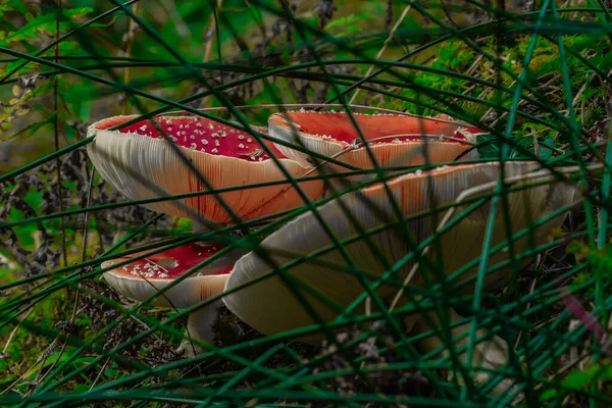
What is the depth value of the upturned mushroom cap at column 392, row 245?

39.4 cm

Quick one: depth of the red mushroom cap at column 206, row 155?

49.7 cm

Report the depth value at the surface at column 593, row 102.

52.5 cm

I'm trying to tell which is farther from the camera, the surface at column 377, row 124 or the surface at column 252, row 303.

the surface at column 377, row 124

